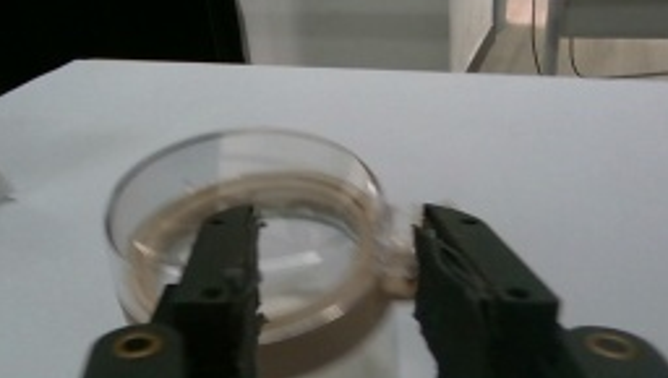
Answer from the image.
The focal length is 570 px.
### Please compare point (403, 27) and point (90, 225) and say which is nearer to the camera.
point (90, 225)

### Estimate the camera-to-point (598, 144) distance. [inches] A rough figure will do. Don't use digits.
fifteen inches

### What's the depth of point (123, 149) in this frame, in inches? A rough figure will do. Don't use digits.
seventeen inches

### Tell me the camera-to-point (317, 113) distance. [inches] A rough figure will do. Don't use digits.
eighteen inches

